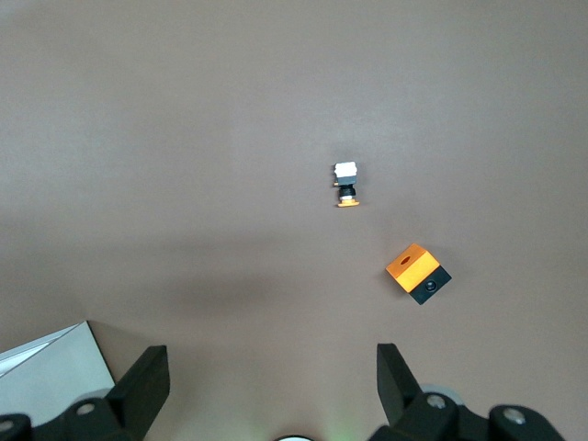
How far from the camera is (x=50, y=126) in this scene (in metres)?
0.641

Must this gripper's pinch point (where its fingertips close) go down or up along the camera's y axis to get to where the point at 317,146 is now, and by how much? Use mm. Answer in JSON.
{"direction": "up", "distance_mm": 195}

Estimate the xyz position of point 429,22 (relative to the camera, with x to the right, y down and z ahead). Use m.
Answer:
(0.230, -0.344, 0.607)

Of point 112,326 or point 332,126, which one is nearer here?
point 332,126

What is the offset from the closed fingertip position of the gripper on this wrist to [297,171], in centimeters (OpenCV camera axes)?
(1.3, -15.1, 48.1)

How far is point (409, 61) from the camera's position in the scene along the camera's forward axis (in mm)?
616

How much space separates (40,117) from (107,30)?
0.647 feet

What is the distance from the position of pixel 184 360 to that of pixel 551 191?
0.760 meters

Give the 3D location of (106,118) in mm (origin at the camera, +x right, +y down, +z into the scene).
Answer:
(-344, -188, 638)

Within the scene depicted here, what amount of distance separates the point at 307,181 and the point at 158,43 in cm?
35.7

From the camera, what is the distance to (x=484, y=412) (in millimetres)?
697

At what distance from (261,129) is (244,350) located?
421mm

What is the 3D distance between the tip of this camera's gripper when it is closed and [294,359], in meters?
0.566

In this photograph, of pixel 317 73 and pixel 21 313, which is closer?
pixel 317 73

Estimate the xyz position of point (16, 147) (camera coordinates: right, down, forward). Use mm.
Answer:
(-514, -137, 647)

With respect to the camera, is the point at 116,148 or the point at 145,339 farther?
the point at 145,339

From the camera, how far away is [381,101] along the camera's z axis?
0.626m

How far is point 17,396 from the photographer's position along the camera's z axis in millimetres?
491

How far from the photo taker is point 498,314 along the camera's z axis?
2.202 feet

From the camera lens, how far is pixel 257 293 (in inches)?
26.57

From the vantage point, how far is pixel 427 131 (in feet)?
2.071

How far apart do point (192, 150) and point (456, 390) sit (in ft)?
2.241

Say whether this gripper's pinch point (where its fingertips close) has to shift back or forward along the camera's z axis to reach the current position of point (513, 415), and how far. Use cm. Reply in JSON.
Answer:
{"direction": "back", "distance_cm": 6.9}

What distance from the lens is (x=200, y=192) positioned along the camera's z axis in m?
0.653

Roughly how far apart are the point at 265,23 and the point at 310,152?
23.4 centimetres
